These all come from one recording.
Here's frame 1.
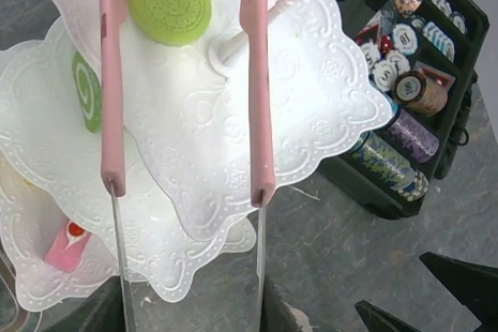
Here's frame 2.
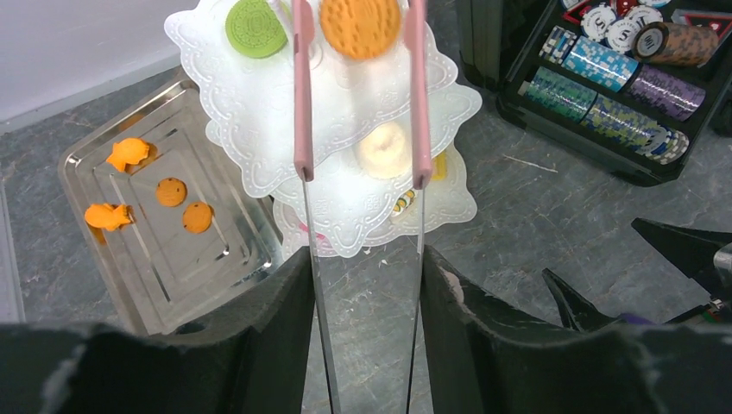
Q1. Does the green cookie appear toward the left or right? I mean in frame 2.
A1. left

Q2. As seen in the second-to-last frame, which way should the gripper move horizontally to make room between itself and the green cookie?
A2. right

